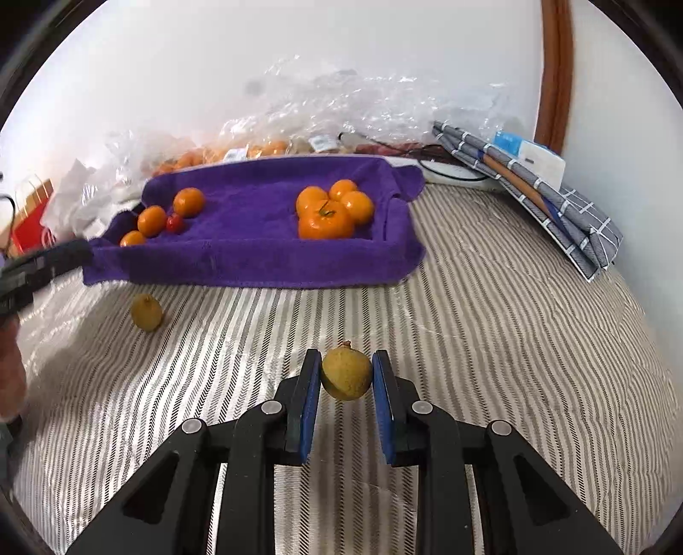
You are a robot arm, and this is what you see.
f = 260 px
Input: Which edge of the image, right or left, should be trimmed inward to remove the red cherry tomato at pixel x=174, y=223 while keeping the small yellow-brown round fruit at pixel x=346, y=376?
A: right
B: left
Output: B
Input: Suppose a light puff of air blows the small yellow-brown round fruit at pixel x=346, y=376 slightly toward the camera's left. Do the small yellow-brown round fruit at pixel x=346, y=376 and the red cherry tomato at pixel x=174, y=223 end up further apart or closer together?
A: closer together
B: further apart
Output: A
